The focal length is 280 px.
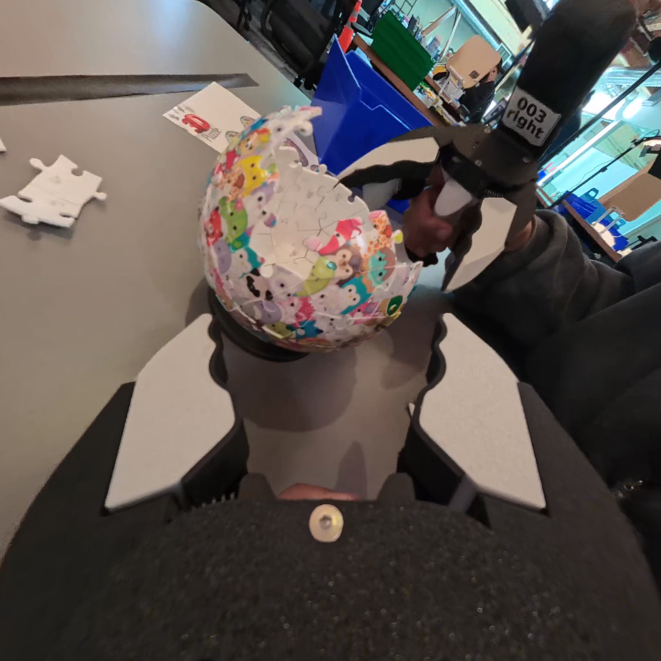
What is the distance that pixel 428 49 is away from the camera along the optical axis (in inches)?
97.20

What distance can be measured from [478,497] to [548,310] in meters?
0.377

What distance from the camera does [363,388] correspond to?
0.743 ft

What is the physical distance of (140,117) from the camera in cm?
24.3

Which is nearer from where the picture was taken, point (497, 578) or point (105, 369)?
point (497, 578)

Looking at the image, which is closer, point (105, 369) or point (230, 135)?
point (105, 369)

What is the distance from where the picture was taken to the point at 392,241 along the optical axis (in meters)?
0.126

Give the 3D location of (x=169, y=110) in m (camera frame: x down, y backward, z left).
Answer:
(-0.215, -0.271, 0.158)

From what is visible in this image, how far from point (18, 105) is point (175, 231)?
4.80 inches

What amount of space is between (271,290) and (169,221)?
0.144 metres

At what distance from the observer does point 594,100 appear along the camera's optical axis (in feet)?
13.674

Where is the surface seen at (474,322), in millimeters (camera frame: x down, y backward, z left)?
(-12, -423, -220)

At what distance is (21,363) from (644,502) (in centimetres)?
42.7

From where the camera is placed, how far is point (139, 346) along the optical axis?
0.151 m

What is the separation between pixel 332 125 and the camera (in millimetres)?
379

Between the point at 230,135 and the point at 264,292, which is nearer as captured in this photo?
the point at 264,292

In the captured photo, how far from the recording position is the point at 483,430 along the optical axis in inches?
2.73
